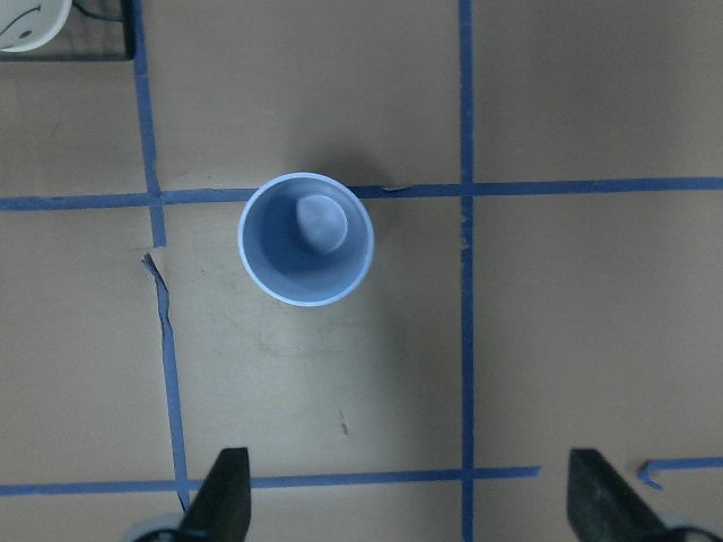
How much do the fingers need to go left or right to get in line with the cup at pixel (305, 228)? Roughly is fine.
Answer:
left: 6 cm
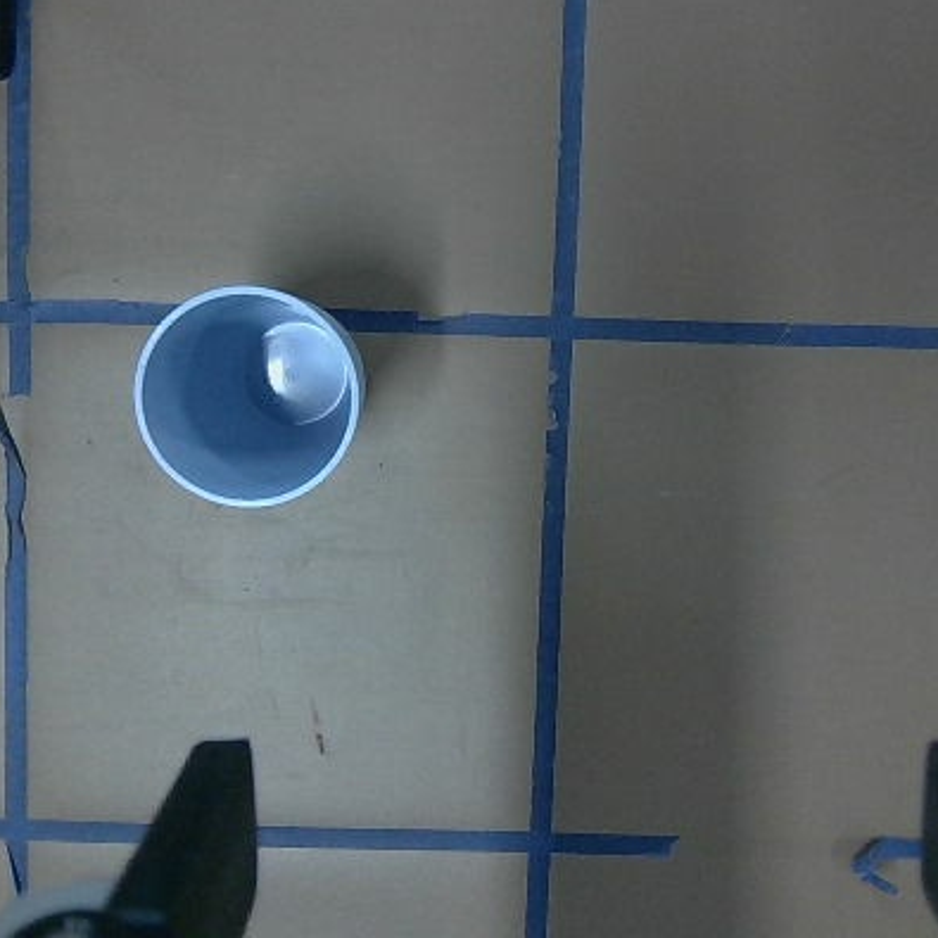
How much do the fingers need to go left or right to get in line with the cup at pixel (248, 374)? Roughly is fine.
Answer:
left: 12 cm
